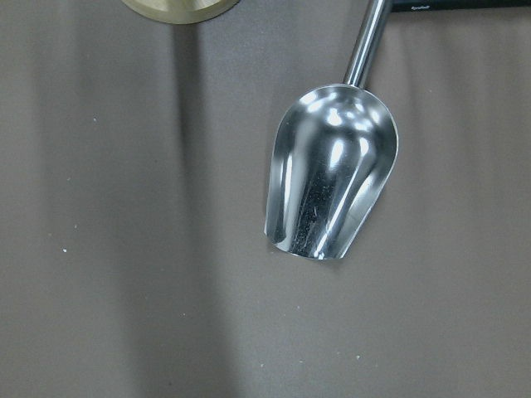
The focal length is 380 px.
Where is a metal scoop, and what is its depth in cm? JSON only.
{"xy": [336, 144], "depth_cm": 30.7}
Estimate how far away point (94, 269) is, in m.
0.338
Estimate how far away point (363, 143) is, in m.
0.306
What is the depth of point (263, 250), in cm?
33.9
